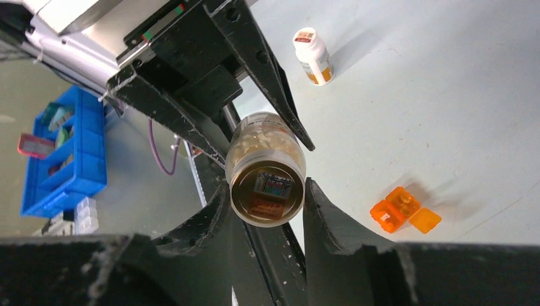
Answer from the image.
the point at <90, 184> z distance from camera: 660 mm
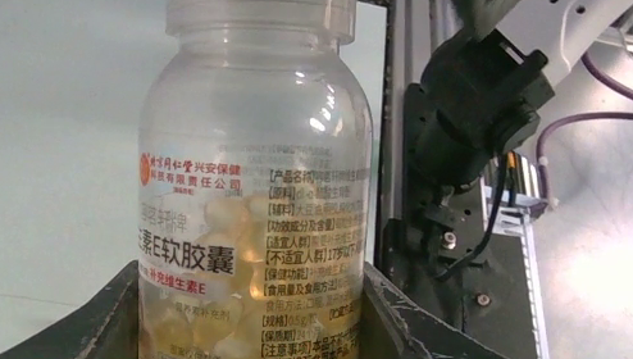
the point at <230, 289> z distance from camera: 102 mm
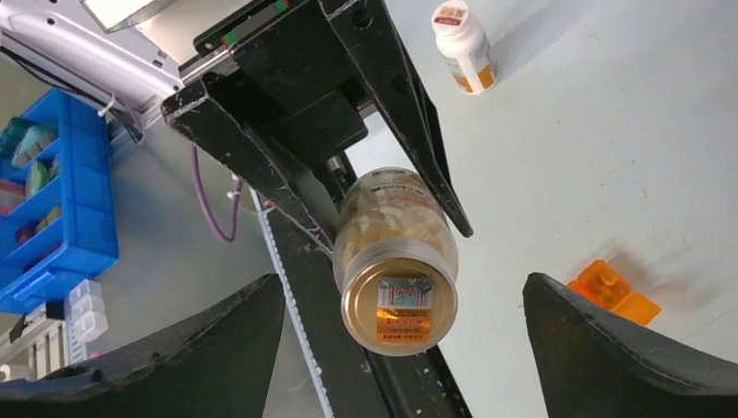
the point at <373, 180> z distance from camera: 219 mm
